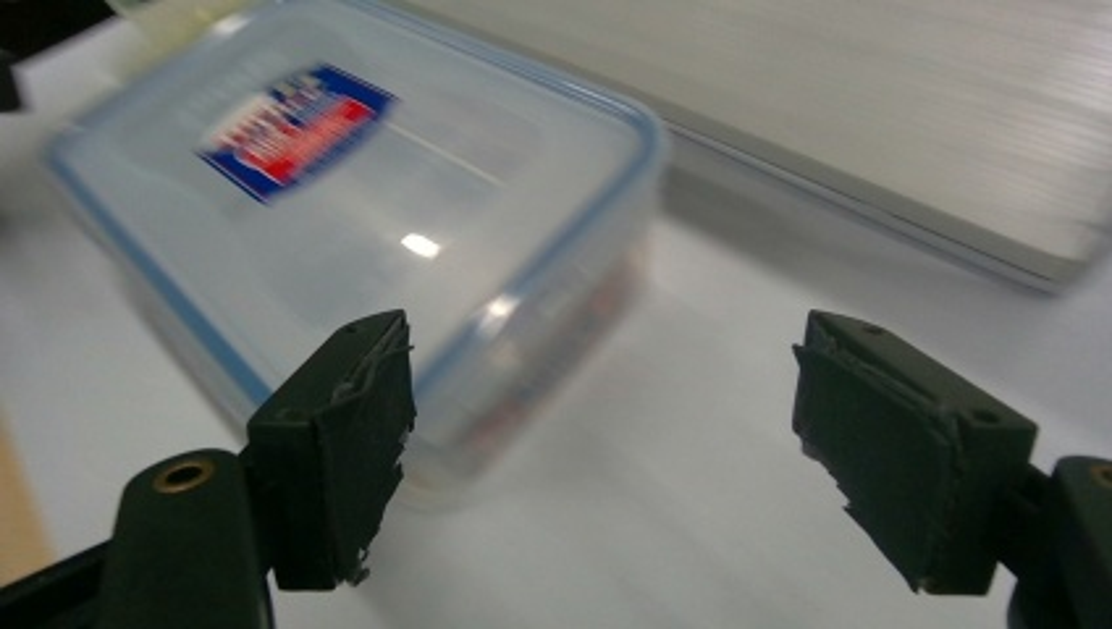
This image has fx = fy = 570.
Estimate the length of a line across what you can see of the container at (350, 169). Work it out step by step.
Physical size ≈ 20.2 cm
Opposite edges: (77, 123), (603, 325)
Size in the image = √((603 - 77)² + (325 - 123)²) = 563 px
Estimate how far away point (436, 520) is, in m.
0.174
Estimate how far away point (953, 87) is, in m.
0.212
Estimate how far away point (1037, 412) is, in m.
0.160
